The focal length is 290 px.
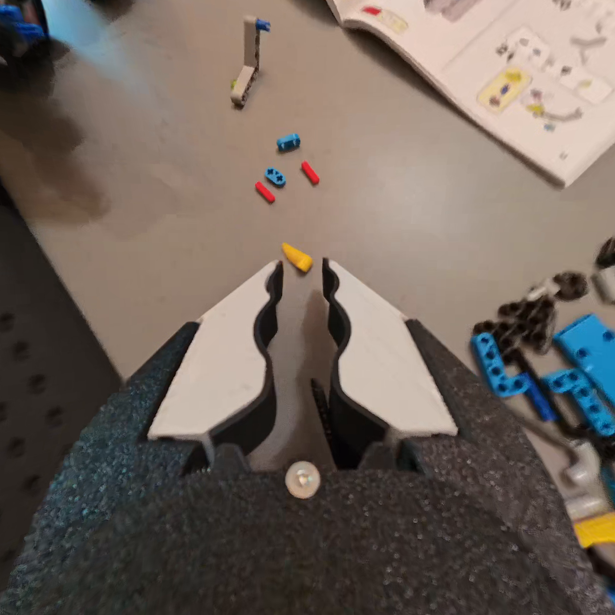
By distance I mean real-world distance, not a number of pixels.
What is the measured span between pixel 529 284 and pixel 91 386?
9.65 inches

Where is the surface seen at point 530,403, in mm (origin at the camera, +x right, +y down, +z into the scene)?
(113, 48, 153)

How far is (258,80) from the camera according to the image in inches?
7.81

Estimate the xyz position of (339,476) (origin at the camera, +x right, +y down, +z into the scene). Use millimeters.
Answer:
(6, 30, 54)

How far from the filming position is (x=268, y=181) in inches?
7.33

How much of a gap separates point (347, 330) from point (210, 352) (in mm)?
42

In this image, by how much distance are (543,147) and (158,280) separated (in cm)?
24.6

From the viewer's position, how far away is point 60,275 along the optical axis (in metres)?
0.188

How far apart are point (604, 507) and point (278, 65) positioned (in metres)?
0.313

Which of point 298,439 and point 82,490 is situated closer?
point 82,490

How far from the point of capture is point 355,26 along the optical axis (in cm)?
19.0

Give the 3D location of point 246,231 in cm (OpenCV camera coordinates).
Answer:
(-3.9, -4.9, 18.2)

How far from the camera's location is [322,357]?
0.166m

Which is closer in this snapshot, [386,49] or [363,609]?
[363,609]

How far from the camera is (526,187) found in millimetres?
170

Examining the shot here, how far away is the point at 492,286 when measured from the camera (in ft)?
0.537

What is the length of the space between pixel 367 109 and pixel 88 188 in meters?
0.197

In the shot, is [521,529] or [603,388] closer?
[521,529]

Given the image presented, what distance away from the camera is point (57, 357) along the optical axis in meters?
0.161

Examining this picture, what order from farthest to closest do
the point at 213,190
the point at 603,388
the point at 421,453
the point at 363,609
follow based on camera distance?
the point at 213,190
the point at 603,388
the point at 421,453
the point at 363,609

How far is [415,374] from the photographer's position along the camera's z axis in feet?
0.252

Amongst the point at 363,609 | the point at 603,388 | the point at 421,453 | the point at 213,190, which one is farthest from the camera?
the point at 213,190
